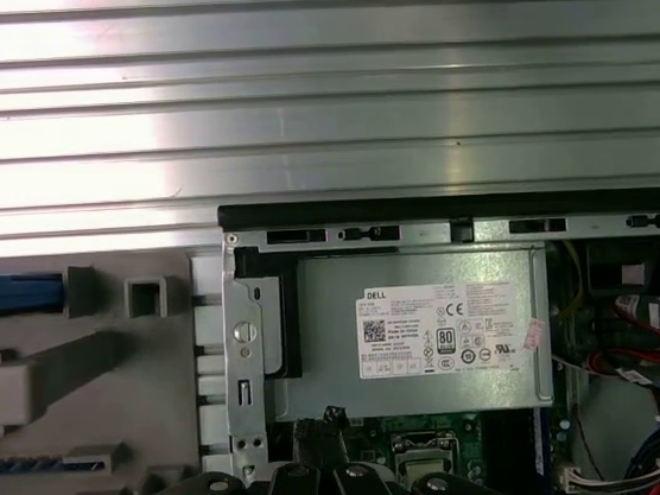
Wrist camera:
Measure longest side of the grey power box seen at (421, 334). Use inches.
4.4 in
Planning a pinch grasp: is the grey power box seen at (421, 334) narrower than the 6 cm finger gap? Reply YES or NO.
NO
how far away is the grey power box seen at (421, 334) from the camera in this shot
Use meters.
0.222 m
